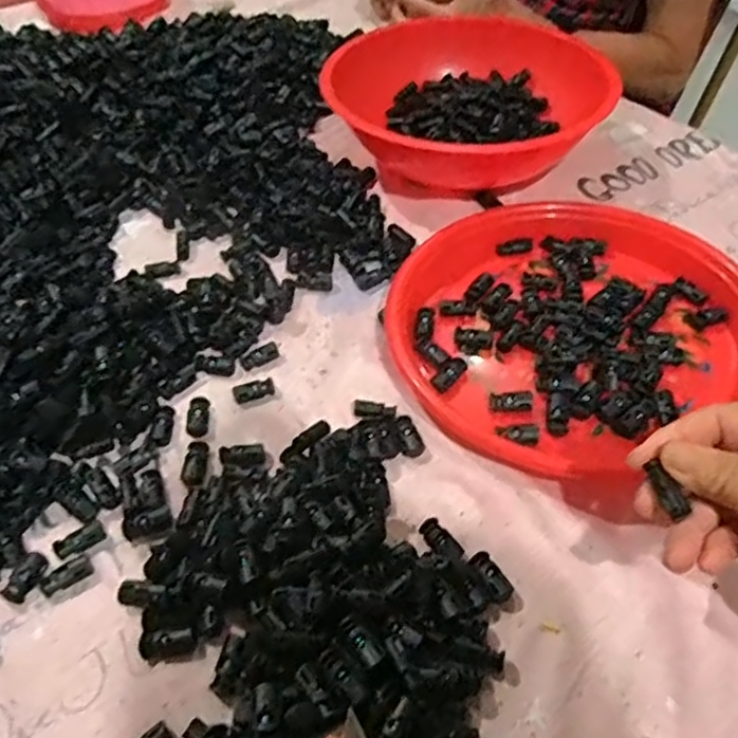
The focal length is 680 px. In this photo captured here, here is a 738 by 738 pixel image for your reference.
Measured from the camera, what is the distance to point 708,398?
0.43 meters

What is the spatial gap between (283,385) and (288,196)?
7.39 inches

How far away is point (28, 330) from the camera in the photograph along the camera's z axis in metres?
0.44

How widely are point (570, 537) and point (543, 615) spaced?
0.149 feet

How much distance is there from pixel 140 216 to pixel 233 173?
8.9cm

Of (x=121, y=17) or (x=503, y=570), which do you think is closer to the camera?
(x=503, y=570)

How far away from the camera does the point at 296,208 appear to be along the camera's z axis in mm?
554

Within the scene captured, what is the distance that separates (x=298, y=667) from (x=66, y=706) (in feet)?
0.39

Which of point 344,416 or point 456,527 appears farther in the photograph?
point 344,416

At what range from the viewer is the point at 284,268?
0.53 m

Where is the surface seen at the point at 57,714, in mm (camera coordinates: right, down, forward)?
(-150, 166, 327)

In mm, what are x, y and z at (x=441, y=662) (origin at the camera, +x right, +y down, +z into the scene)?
(35, 142, 324)

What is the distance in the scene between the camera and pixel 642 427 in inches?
16.40

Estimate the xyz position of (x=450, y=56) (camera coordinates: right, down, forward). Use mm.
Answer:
(81, -306, 666)

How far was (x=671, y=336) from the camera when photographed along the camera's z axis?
46.1 cm

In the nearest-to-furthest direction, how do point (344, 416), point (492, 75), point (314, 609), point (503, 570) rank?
point (314, 609), point (503, 570), point (344, 416), point (492, 75)

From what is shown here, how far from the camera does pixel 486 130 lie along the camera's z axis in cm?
61.7

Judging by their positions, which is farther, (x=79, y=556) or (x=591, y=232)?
(x=591, y=232)

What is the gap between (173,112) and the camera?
0.63 metres

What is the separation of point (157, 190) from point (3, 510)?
32.0cm

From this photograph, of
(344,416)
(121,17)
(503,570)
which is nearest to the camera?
(503,570)

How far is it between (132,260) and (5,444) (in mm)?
198

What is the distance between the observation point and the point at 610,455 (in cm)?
40.6
